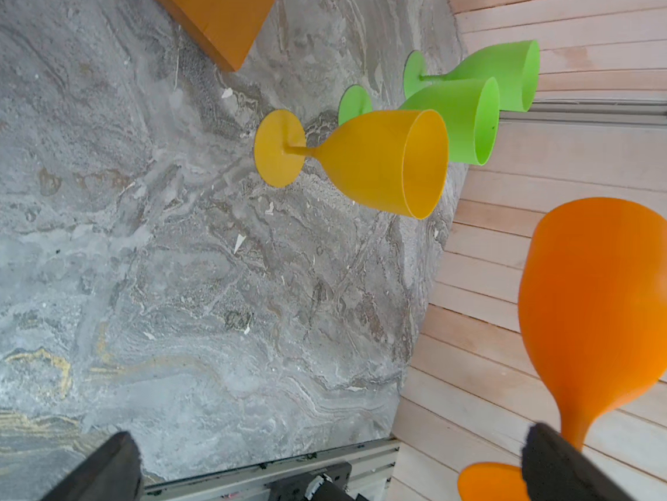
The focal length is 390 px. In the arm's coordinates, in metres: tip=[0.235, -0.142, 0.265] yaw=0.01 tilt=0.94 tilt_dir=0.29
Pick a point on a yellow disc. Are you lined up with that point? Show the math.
Yellow disc: at (280, 131)
Going straight down, the gripper lands at: (8, 246)
Gap right in the picture ≈ 0.229 m
Gap up in the picture ≈ 0.058 m
Picture right, in the arm's axes = (cos(yaw), sin(yaw)) = (cos(0.01), sin(0.01)) = (1.000, 0.010)
Picture up, in the arm's axes = (-sin(yaw), cos(yaw)) = (-0.010, 1.000)
Move = gap right * picture right + gap up * picture up = 0.229 * (1.000, 0.010) + 0.058 * (-0.010, 1.000) = (0.228, 0.060) m
Goal = tip + move = (0.235, -0.142) + (0.228, 0.060) = (0.463, -0.082) m
Length of the move = sqrt(0.228^2 + 0.060^2) = 0.236 m
Lined up (within 0.02 m)? 0.236 >= 0.02, so no
